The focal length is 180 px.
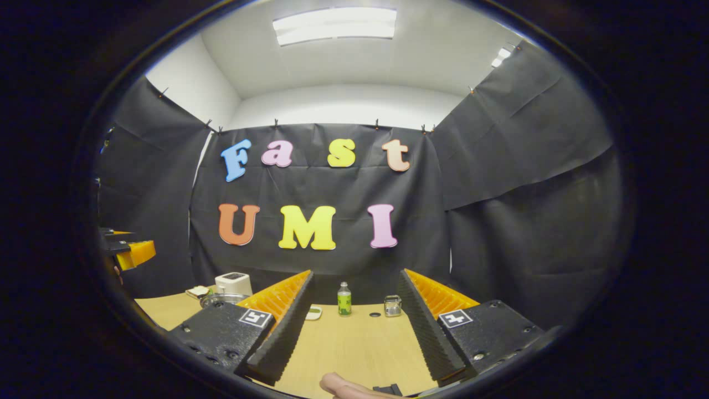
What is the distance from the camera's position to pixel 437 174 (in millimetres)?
1179

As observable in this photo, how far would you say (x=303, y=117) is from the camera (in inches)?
59.29

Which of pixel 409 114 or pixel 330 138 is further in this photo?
pixel 409 114

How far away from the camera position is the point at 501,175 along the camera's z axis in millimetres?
632

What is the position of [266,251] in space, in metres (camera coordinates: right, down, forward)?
(-0.551, 0.338, 0.965)

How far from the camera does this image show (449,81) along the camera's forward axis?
1.683m

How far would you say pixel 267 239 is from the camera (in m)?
0.996

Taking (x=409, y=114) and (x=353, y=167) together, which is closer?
(x=353, y=167)

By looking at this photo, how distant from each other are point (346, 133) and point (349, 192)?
1.844 feet

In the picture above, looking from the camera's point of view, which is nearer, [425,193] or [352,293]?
[352,293]

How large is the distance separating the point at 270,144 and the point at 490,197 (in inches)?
57.87

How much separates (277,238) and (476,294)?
1.220m

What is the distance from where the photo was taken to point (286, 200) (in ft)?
3.613

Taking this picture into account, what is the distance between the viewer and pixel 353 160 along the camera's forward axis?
1225mm

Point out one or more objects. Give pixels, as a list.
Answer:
- table (354, 344)

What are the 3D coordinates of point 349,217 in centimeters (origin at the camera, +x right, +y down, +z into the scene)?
(-4.1, 9.8, 110.3)

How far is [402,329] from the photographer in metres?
0.526

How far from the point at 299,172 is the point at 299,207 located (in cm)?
28.2
